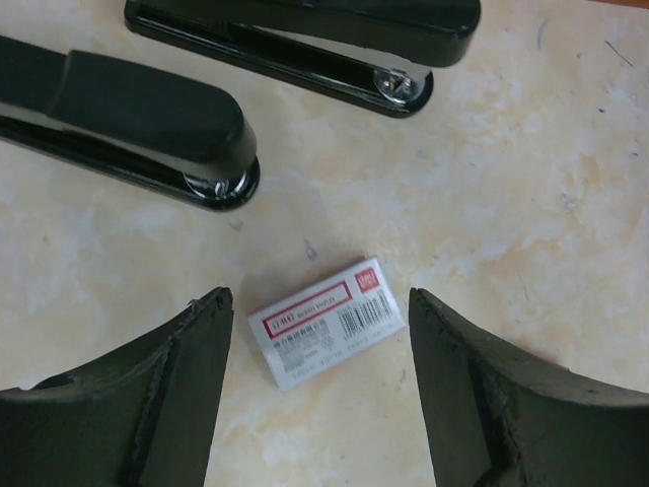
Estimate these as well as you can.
Estimate how far from the lens the spot at pixel column 153, row 72 is. (in metres)
0.143
When you look at this photo, can you tell me which of the two, the spot at pixel column 158, row 99 or the spot at pixel column 633, row 97, is positioned farther away from the camera that took it?
spot at pixel column 633, row 97
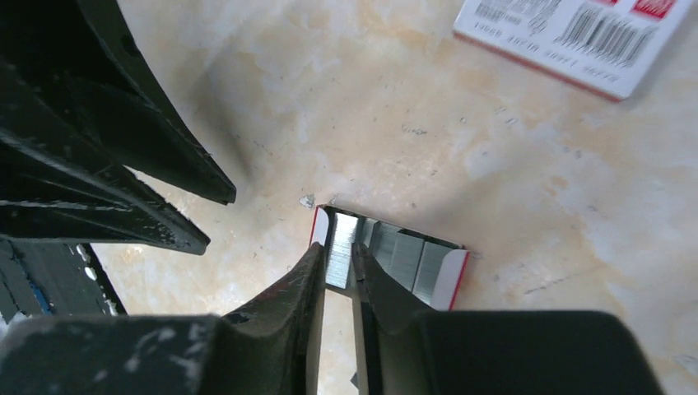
Estimate how far from the lens the spot at pixel column 44, row 222 is. (in metres)
0.148
